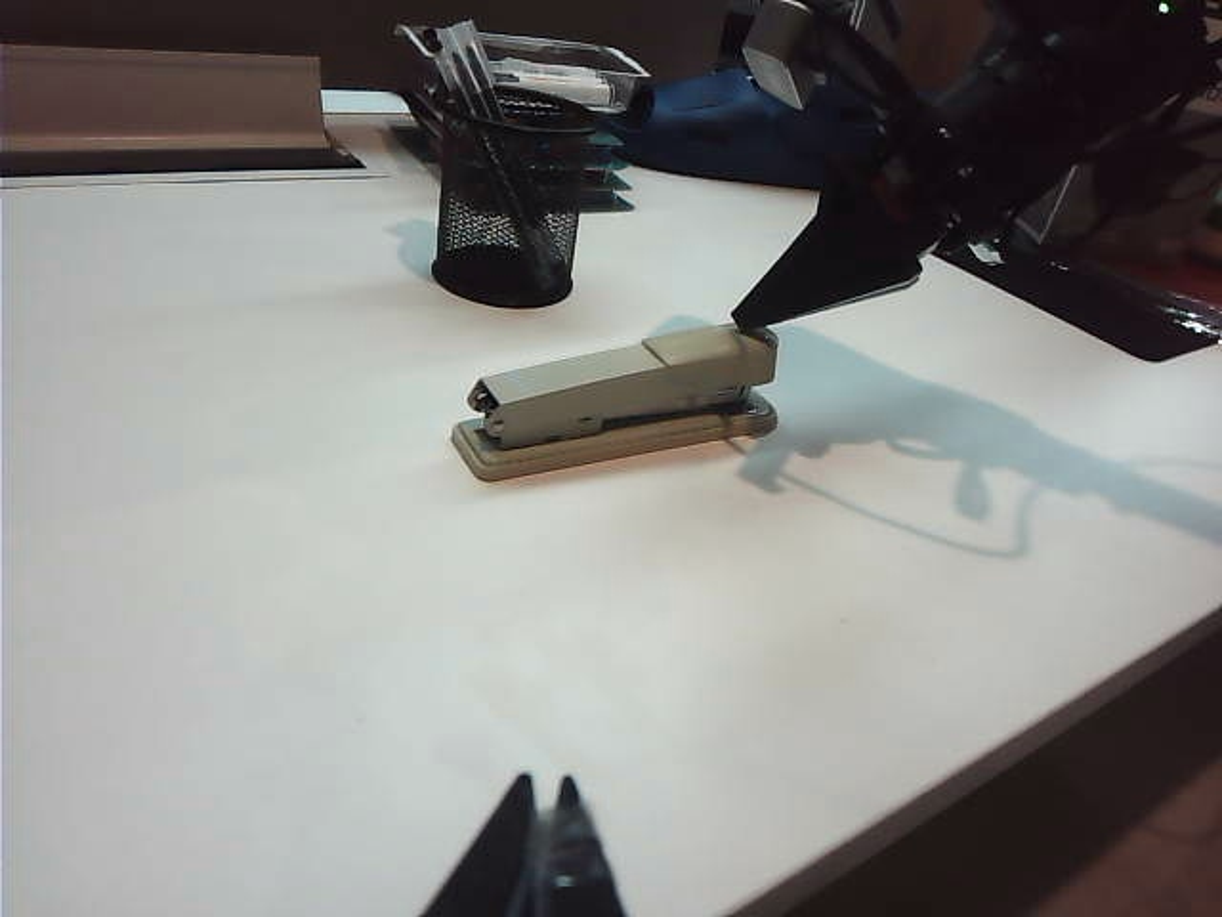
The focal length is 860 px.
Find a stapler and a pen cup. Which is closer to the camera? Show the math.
Stapler: pixel (676, 390), depth ≈ 39.1 cm
Pen cup: pixel (510, 172), depth ≈ 45.8 cm
Depths: 39.1 < 45.8
Answer: stapler
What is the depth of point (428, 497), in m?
0.341
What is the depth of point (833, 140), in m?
0.758
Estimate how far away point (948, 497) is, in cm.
40.2
